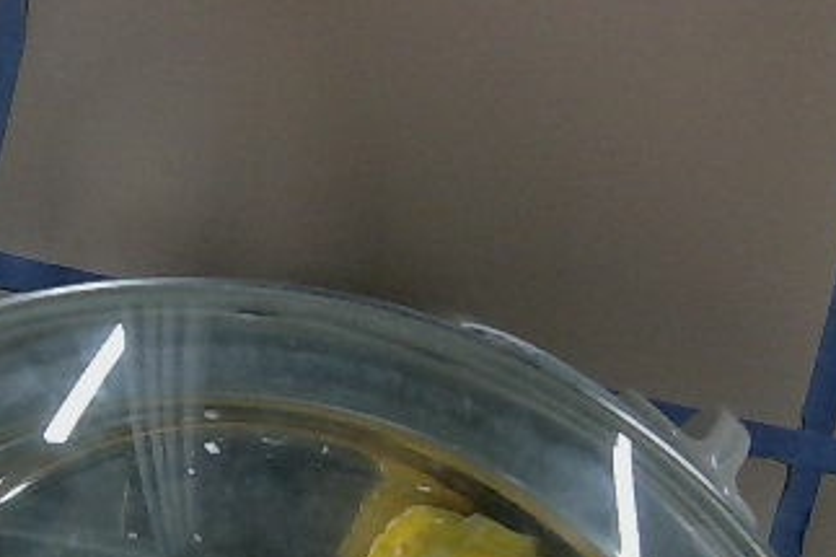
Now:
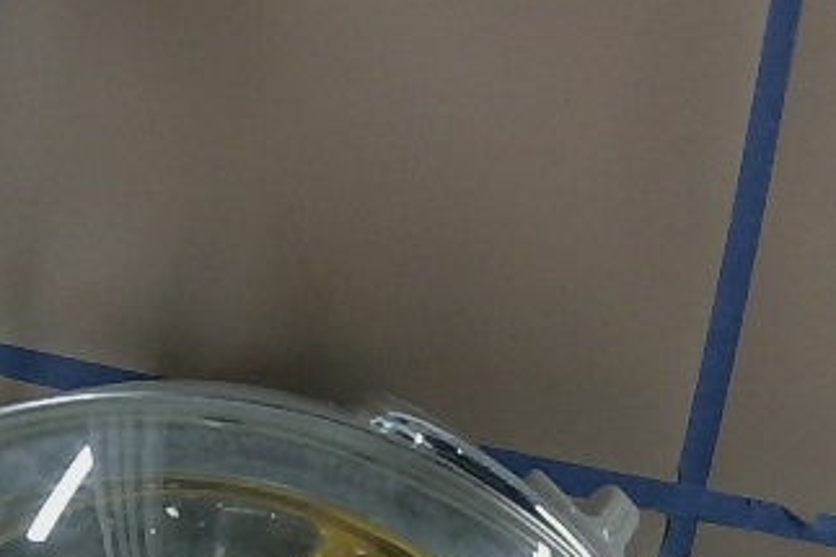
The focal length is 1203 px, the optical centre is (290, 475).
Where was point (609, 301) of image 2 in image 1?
[730, 225]
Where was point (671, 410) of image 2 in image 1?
[796, 349]
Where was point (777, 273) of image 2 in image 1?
out of view
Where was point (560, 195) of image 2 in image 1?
[677, 105]
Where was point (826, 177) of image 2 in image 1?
out of view
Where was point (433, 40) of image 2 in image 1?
out of view
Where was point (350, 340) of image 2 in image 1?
[438, 266]
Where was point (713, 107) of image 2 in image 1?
out of view
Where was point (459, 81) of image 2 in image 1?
out of view
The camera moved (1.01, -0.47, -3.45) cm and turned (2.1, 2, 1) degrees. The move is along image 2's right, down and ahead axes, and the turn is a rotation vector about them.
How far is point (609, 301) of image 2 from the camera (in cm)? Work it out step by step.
In image 1: (730, 225)
Lens distortion: small
Corrected for the turn = (730, 225) rotated by (-2.1, -2, -1) degrees = (676, 266)
Parallax in x = 676 - 609 = 67 px
Pixels from centre = 676 - 290 = 386 px
Depth = (focal length × move right - pixels from centre × move ahead) / parallax = (1203 × 1.01 - 386 × (-3.45)) / 67 = (1215.03 - (-1331.7)) / 67 = 2546.73 / 67 = 38.0 cm
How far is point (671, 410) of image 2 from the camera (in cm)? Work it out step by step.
In image 1: (796, 349)
Lens distortion: small
Corrected for the turn = (796, 349) rotated by (-2.1, -2, -1) degrees = (744, 387)
Parallax in x = 744 - 671 = 73 px
Pixels from centre = 744 - 290 = 454 px
Depth = (focal length × move right - pixels from centre × move ahead) / parallax = (1203 × 1.01 - 454 × (-3.45)) / 73 = (1215.03 - (-1566.3)) / 73 = 2781.33 / 73 = 38.1 cm
